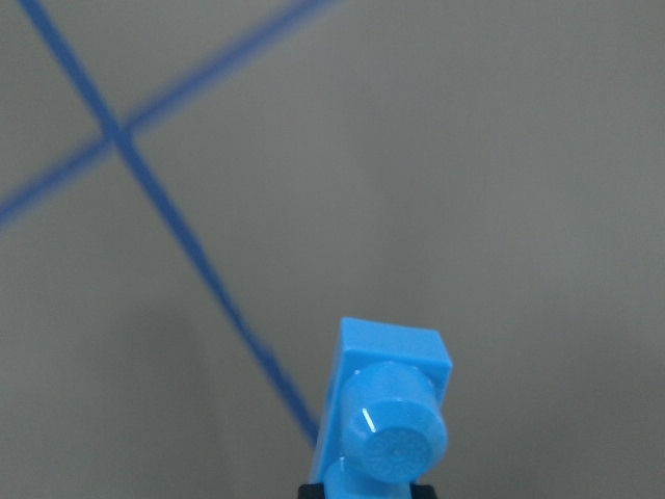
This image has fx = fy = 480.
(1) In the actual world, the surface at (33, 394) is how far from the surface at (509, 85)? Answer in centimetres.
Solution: 33.0
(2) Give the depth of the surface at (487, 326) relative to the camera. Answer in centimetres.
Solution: 29.1
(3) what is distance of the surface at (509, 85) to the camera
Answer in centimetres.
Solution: 29.4
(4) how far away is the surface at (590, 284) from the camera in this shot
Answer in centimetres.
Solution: 29.7
